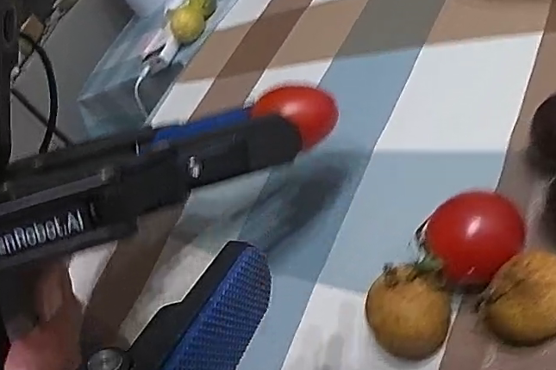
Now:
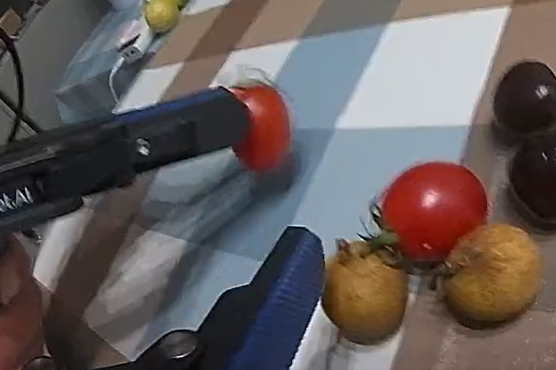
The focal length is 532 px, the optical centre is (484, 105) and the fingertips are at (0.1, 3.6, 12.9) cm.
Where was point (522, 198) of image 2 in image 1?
out of view
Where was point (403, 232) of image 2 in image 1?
[448, 258]
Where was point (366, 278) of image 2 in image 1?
[413, 300]
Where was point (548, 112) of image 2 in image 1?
out of view
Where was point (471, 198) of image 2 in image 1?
[511, 226]
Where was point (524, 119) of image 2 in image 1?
out of view
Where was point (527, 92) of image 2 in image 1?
out of view
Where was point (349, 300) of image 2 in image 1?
[397, 321]
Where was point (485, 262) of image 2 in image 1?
[527, 288]
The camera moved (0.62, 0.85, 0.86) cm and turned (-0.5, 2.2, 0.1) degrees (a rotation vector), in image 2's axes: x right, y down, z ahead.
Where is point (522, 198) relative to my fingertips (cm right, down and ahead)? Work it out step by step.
Match in image 1: out of view, so can't triangulate
Depth by eye ≈ 15.3 cm
Right of the camera = (x − centre x) × depth ÷ focal length = (522 − 484) × 15.3 ÷ 532 = 1.1 cm
Down from the camera = (y − centre y) × depth ÷ focal length = (198 − 105) × 15.3 ÷ 532 = 2.7 cm
Offset = (right, down, depth) − fingertips = (1.1, 2.7, 15.3) − (0.1, 3.6, 12.9) = (1.0, -0.9, 2.4) cm
Would the fingertips close on that exact spot? no
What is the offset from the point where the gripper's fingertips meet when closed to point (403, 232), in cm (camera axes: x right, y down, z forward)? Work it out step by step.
Match in image 1: (448, 258)
Lens distortion: small
Without the rotation = (448, 258) rotated by (0.5, -2.2, -0.1) degrees = (428, 254)
Disparity in x = 428 − 403 = 25 px
Pixels from centre = 428 − 484 = -56 px
Depth = (focal length × move right − pixels from centre × move ahead) ÷ disparity = (532 × 0.62 − (-56) × 0.86) ÷ 25 = (329.84 − (-48.16)) ÷ 25 = 378 ÷ 25 = 15.1 cm
Right of the camera = (x − centre x) × depth ÷ focal length = (403 − 484) × 15.1 ÷ 532 = -2.3 cm
Down from the camera = (y − centre y) × depth ÷ focal length = (232 − 105) × 15.1 ÷ 532 = 3.6 cm
Offset = (right, down, depth) − fingertips = (-2.3, 3.6, 15.1) − (0.1, 3.6, 12.9) = (-2.4, 0.0, 2.2) cm
Would the fingertips close on that exact spot? no
